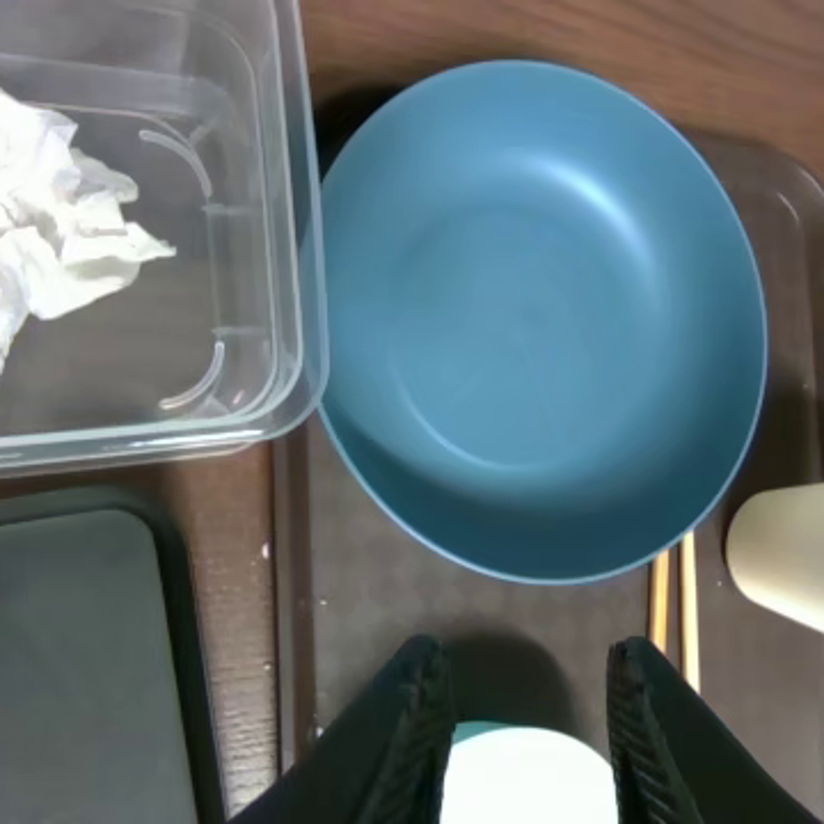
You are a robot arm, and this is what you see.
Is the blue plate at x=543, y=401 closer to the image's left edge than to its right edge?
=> no
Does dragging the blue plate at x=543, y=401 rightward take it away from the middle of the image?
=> yes
